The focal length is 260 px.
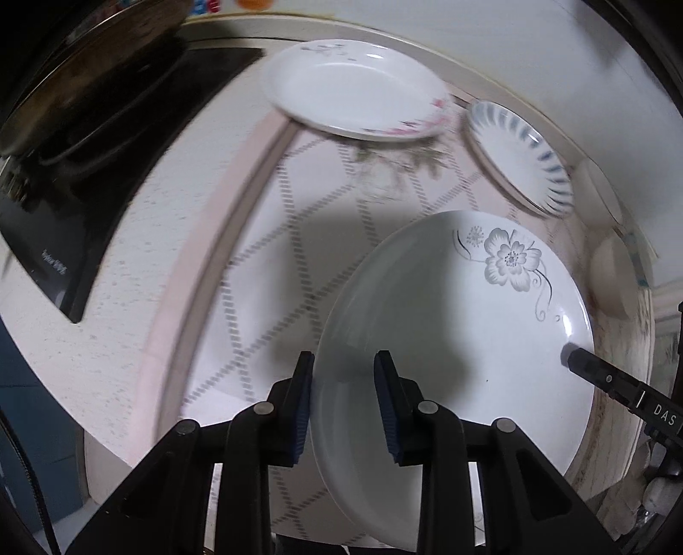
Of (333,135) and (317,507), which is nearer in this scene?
(317,507)

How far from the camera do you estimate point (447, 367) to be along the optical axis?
14.4 centimetres

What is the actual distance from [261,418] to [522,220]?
1.177 feet

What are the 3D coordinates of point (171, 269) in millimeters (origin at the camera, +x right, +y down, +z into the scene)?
(-153, -17, 198)

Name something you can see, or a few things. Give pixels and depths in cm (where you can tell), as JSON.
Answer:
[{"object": "grey flower", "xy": [511, 260], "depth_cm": 15.1}, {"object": "pink flower", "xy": [410, 131], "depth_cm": 26.5}, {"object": "black cooktop", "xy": [98, 179]}, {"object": "blue-striped plate", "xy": [519, 154], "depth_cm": 31.3}]

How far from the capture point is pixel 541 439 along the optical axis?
0.426ft

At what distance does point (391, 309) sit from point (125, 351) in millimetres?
232

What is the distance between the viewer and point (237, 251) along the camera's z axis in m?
0.211

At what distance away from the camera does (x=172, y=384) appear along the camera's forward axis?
176 millimetres

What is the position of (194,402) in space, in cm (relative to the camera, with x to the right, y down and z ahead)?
(-12.3, 9.4, 17.6)

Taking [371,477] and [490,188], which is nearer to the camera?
[371,477]

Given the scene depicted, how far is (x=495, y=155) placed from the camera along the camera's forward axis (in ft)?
0.975

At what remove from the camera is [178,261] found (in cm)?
20.0

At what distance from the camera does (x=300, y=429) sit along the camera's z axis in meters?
0.076

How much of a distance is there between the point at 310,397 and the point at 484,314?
0.400ft

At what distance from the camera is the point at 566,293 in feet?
0.464

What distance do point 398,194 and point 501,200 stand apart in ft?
0.495

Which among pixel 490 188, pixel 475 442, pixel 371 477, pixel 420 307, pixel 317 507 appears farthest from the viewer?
pixel 490 188
